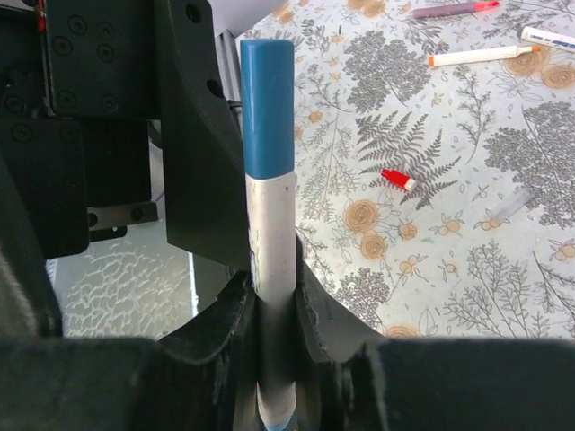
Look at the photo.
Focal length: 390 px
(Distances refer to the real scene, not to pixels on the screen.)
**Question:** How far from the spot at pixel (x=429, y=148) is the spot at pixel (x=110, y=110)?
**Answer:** 36.3 cm

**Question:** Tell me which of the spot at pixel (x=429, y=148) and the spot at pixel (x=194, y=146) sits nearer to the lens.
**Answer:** the spot at pixel (x=194, y=146)

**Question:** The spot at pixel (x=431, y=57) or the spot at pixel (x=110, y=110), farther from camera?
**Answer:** the spot at pixel (x=431, y=57)

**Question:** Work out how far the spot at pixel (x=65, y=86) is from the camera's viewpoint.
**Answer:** 13.3 cm

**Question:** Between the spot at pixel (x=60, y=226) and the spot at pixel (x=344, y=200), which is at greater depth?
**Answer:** the spot at pixel (x=344, y=200)

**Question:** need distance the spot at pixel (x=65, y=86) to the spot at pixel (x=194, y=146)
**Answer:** 4.9 cm

